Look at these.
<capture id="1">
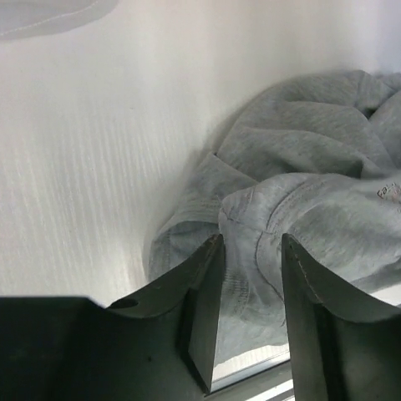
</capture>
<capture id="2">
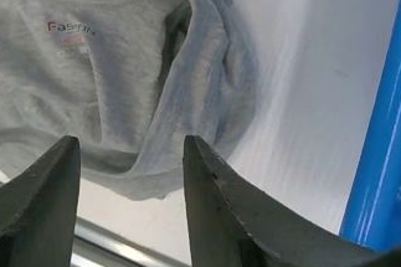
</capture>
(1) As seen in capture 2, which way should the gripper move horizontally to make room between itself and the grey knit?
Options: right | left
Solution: right
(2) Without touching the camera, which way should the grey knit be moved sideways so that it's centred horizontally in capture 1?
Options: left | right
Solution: left
